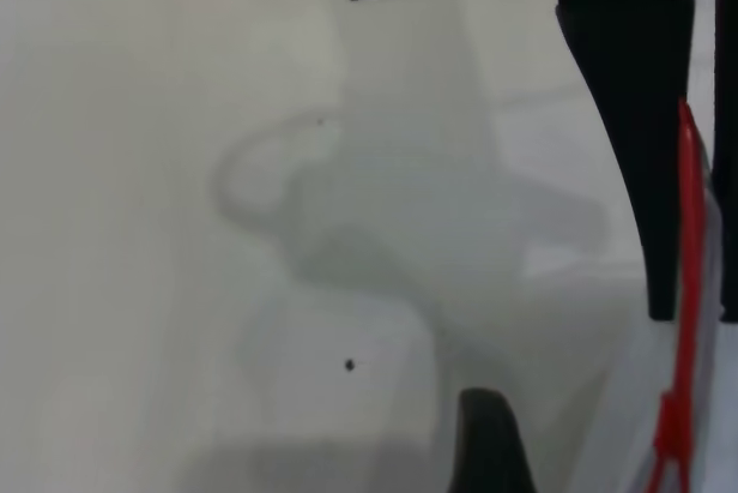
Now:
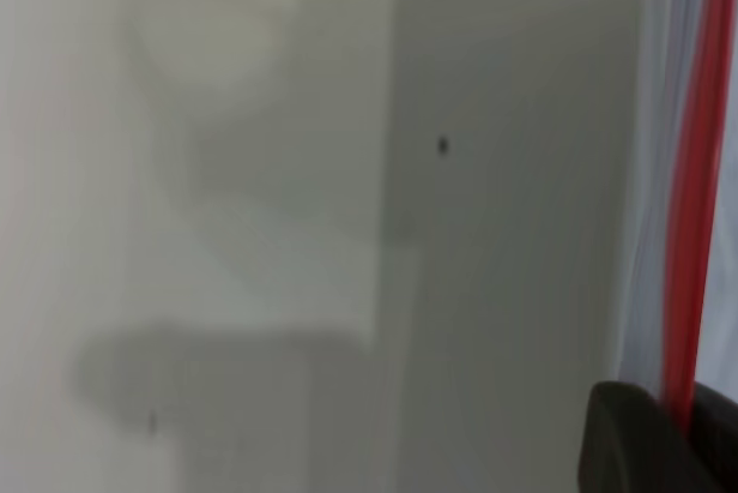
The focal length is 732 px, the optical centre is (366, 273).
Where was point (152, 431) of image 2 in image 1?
out of view
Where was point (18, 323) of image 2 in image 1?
out of view
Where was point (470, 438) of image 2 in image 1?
out of view
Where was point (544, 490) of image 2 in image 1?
out of view
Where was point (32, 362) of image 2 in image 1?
out of view
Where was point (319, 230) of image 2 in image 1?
out of view
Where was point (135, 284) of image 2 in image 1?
out of view
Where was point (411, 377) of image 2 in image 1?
out of view
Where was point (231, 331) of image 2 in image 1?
out of view
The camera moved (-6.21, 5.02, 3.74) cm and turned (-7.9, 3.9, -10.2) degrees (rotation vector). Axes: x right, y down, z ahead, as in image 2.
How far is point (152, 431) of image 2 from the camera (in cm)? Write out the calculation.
Same point in image 1: out of view, so can't triangulate
Depth by eye ≈ 23.1 cm
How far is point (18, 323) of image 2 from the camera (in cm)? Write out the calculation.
Same point in image 1: out of view, so can't triangulate
Depth by eye ≈ 22.7 cm
